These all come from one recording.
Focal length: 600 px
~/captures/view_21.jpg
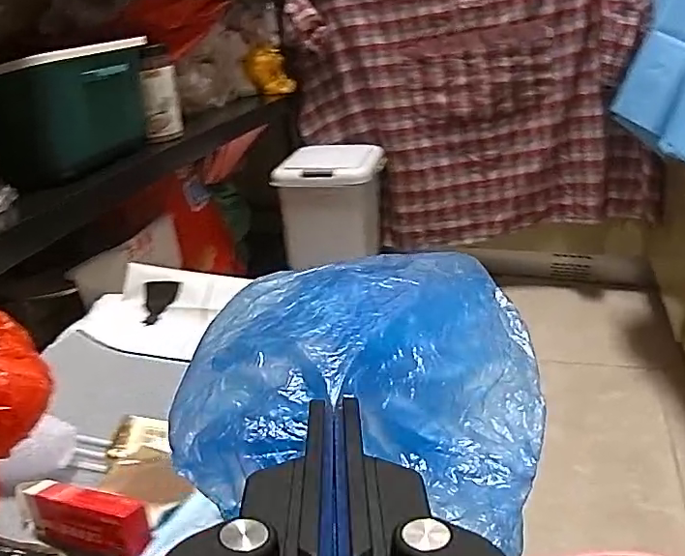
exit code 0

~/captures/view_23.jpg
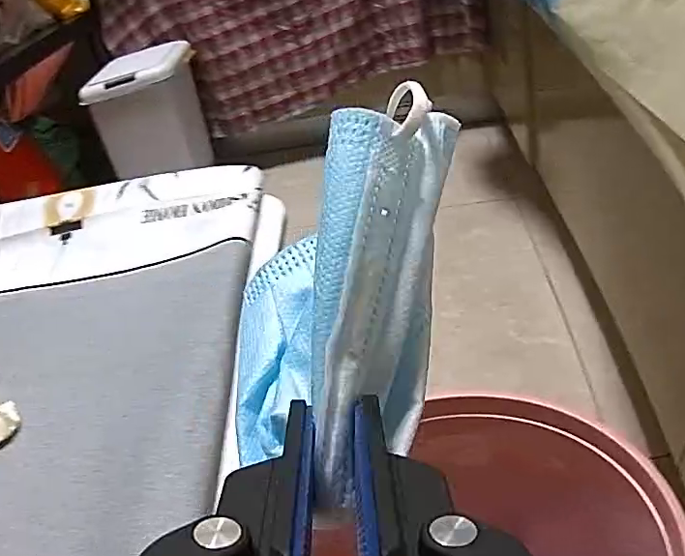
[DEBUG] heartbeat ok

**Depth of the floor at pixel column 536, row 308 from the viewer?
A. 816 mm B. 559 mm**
A

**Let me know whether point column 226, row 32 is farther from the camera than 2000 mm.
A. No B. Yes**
A

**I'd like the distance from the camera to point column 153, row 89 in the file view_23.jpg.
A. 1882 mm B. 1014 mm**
B

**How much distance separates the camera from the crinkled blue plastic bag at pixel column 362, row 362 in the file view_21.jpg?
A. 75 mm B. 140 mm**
B

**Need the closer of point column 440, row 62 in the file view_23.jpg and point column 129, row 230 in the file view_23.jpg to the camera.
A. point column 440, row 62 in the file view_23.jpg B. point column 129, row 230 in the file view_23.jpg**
B

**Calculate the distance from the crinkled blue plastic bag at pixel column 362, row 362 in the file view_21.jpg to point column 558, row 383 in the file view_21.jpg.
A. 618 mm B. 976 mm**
B

